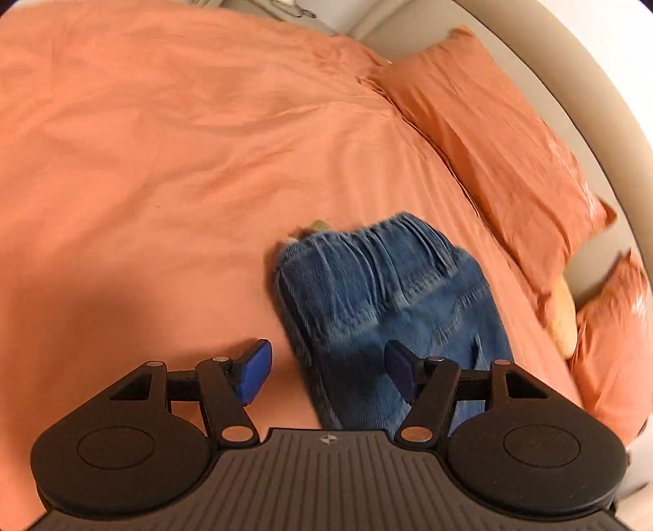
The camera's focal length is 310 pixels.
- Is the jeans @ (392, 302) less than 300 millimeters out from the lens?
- Yes.
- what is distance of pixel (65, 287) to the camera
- 106 millimeters.
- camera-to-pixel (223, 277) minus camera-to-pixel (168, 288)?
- 22 millimeters.
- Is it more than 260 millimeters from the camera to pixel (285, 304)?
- No.
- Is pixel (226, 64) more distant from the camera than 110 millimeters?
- Yes.
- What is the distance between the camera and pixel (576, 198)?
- 563 millimeters.
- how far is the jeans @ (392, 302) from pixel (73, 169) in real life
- 210 millimeters.
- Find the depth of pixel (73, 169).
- 127 millimeters.
